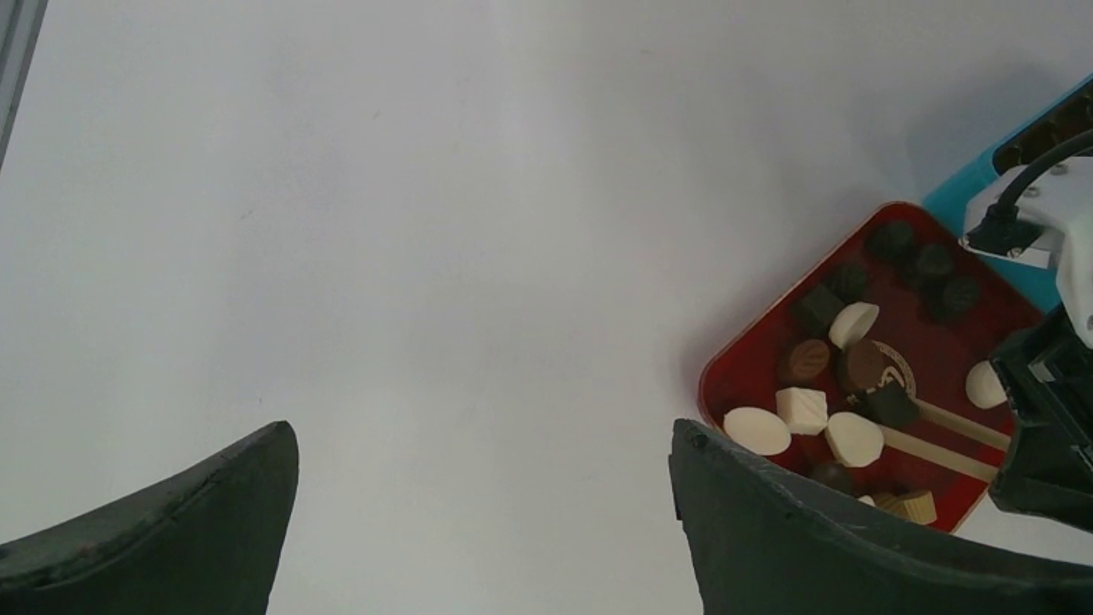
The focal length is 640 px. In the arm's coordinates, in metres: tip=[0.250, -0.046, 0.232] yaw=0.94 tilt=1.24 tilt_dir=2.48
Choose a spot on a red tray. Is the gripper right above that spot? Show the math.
Red tray: pixel (935, 351)
Spot straight below the gripper: (449, 527)
Gap right in the image ≈ 0.328 m
Gap up in the image ≈ 0.117 m
Image right, in the arm's axes = (cos(yaw), sin(yaw)) = (cos(0.94), sin(0.94)) = (0.590, 0.808)
Image up, in the arm's axes = (-sin(yaw), cos(yaw)) = (-0.808, 0.590)
Move = gap right × image right + gap up × image up = 0.328 × (0.590, 0.808) + 0.117 × (-0.808, 0.590) = (0.099, 0.334) m
Target = tip + move = (0.250, -0.046) + (0.099, 0.334) = (0.349, 0.288) m
Length of the move = √(0.099² + 0.334²) = 0.348 m
Lined up (within 0.02 m)? 0.348 ≥ 0.02, so no
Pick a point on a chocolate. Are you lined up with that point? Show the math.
Chocolate: pixel (805, 361)
Spot straight below the gripper: (449, 527)
Gap right in the image ≈ 0.222 m
Gap up in the image ≈ 0.101 m
Image right, in the arm's axes = (cos(yaw), sin(yaw)) = (cos(0.94), sin(0.94)) = (0.590, 0.808)
Image up, in the arm's axes = (-sin(yaw), cos(yaw)) = (-0.808, 0.590)
Move = gap right × image right + gap up × image up = 0.222 × (0.590, 0.808) + 0.101 × (-0.808, 0.590) = (0.049, 0.239) m
Target = tip + move = (0.250, -0.046) + (0.049, 0.239) = (0.299, 0.193) m
Length of the move = √(0.049² + 0.239²) = 0.244 m
Lined up (within 0.02 m)? 0.244 ≥ 0.02, so no
